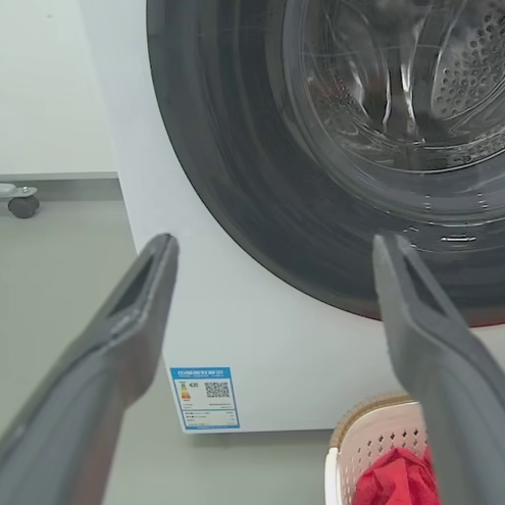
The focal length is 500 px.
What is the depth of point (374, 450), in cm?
51.9
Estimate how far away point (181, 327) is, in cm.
52.0
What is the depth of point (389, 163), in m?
0.45
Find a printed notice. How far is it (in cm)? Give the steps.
Position in the image: (201, 383)
Edge pixels: (179, 403), (234, 393)
Apparent size = sqrt((234 - 179)**2 + (403 - 393)**2) = 56 px
True size ~ 7.0 cm
Distance from the camera = focal length * true size / apparent size = 500 * 7.0 / 56 = 62.5 cm
